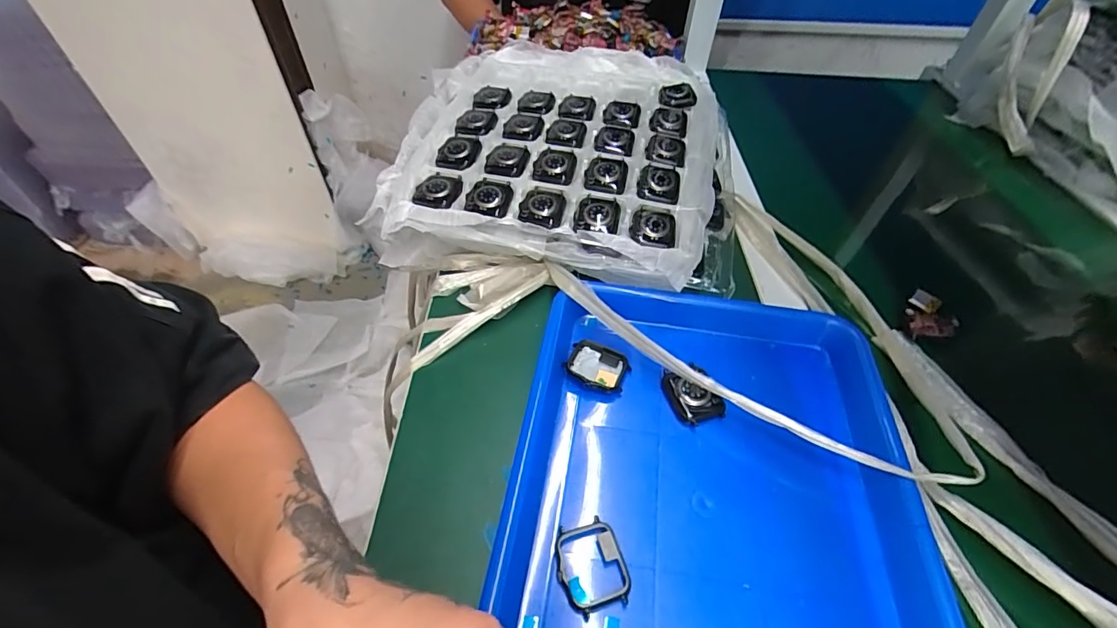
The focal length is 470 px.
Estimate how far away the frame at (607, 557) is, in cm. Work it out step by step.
Edges: (559, 528), (592, 613)
True size ≈ 5.4 cm
Apparent size = √((592 − 559)² + (613 − 528)²) = 91 px
Distance = focal length × true size ÷ apparent size = 470 × 5.4 ÷ 91 = 27.9 cm
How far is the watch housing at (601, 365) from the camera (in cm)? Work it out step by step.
Edges: (569, 355), (623, 378)
True size ≈ 4.6 cm
Apparent size = √((623 − 569)² + (378 − 355)²) = 59 px
Distance = focal length × true size ÷ apparent size = 470 × 4.6 ÷ 59 = 36.6 cm
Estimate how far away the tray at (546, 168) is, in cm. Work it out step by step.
Edges: (373, 196), (731, 225)
True size ≈ 39.2 cm
Apparent size = √((731 − 373)² + (225 − 196)²) = 359 px
Distance = focal length × true size ÷ apparent size = 470 × 39.2 ÷ 359 = 51.3 cm
